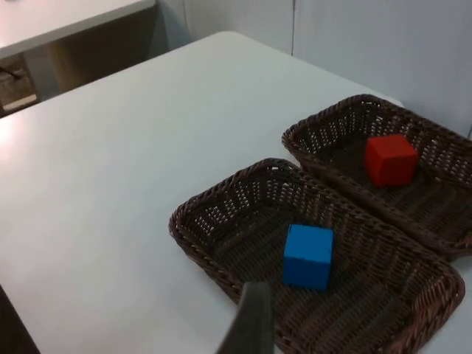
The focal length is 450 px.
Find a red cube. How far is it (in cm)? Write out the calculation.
Pixel: (390, 158)
Opposite edges: (365, 163), (417, 158)
Size in the image = √((417 - 365)² + (163 - 158)²) = 52 px
Real size ≈ 6.8 cm
Distance = focal length × real size / size in the image = 450 × 6.8 / 52 = 58.8 cm
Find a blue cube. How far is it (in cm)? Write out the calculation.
Pixel: (307, 256)
Opposite edges: (304, 288), (311, 225)
Size in the image = √((311 - 304)² + (288 - 225)²) = 63 px
Real size ≈ 7.1 cm
Distance = focal length × real size / size in the image = 450 × 7.1 / 63 = 50.7 cm
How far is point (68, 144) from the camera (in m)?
0.77
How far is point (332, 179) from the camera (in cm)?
56.7
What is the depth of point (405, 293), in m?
0.50
